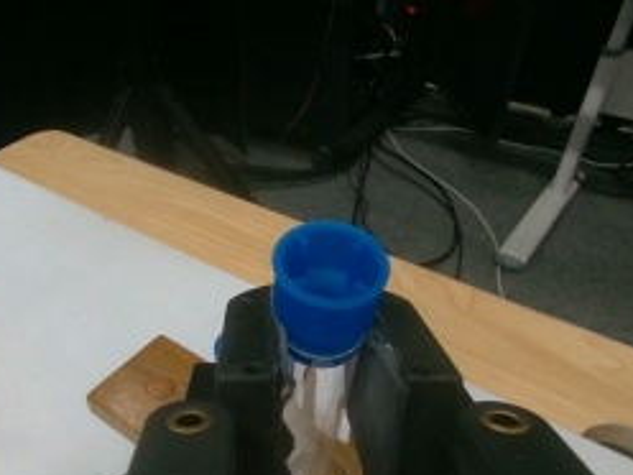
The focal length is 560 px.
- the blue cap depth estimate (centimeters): 7
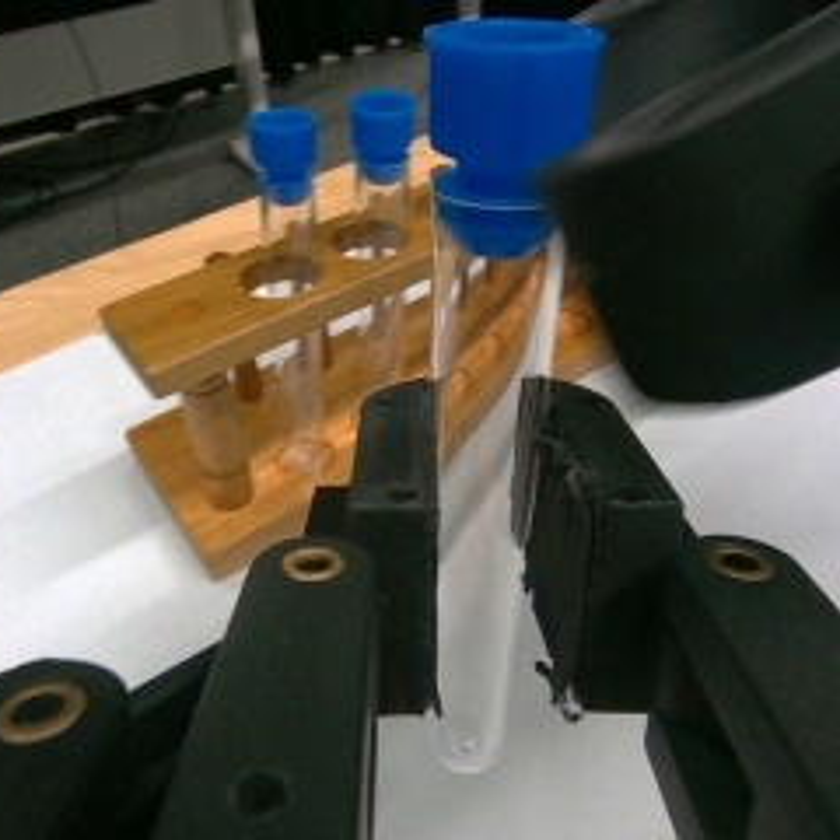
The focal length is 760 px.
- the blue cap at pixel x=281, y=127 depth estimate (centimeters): 18
